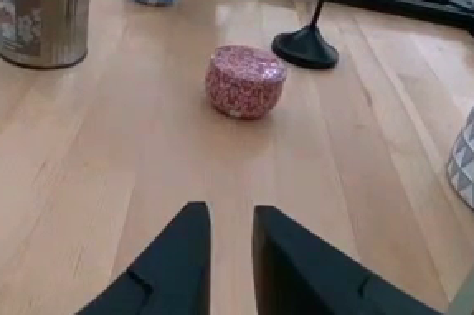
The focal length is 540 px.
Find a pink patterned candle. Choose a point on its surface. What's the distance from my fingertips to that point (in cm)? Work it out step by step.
Where the fingertips would meet: pixel (237, 227), depth ≈ 10.9 cm
Pink patterned candle: pixel (248, 71), depth ≈ 41.1 cm
Forward = object depth − fingertip depth = 41.1 − 10.9 = 30.2 cm
Right of the fingertips ≈ 3.8 cm
Down from the fingertips ≈ -6.8 cm
Straight-line distance = √(forward² + right² + down²) = √(30.2² + 3.8² + (-6.8)²) = 31.2 cm
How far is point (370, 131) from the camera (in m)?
0.448
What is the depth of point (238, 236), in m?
0.318
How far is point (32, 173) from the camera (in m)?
0.332
